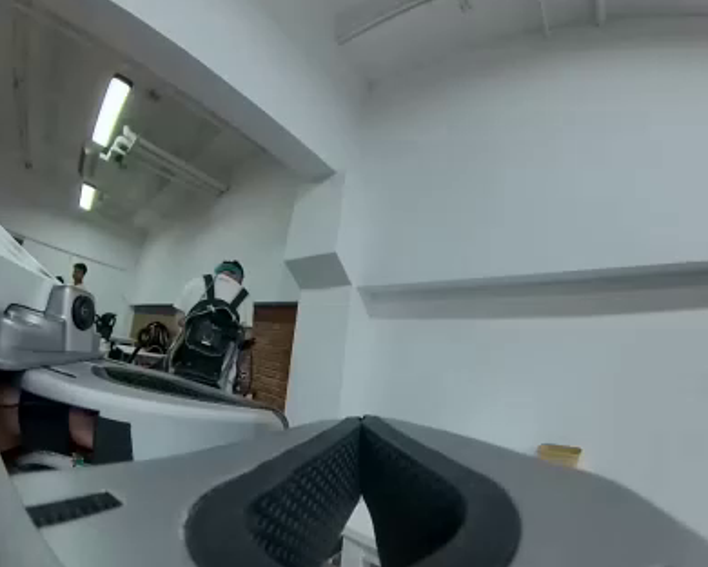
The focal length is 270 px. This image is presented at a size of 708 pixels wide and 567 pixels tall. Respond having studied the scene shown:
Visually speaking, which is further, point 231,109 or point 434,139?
point 434,139

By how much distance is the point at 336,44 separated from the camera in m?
1.77

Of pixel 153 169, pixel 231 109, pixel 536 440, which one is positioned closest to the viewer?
pixel 536 440

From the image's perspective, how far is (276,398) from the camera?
1994 millimetres

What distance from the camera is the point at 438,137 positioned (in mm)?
1520

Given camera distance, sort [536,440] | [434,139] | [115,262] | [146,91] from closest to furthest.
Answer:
1. [536,440]
2. [434,139]
3. [146,91]
4. [115,262]

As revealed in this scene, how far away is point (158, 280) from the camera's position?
13.597 ft

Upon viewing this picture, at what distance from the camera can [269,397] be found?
2047mm

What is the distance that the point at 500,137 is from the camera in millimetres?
1269

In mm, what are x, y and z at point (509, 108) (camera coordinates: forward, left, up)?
(1277, -880, 1003)

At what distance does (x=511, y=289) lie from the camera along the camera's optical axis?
120.8 cm

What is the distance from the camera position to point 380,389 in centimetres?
147.5

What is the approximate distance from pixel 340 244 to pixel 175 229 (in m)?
4.24

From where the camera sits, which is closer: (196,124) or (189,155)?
(196,124)

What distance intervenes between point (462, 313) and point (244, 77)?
1.65 m

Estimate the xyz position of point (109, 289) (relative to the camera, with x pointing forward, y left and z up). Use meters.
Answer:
(4.875, 5.335, -0.144)

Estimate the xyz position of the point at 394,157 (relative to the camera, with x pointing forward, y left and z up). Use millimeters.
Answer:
(1677, -263, 822)

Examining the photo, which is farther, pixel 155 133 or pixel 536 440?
pixel 155 133

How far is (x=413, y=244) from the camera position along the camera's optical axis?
1.42 m

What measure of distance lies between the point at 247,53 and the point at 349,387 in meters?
1.89

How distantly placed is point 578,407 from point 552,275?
57.7cm

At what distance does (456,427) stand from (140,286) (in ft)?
20.42

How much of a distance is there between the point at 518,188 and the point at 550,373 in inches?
34.08
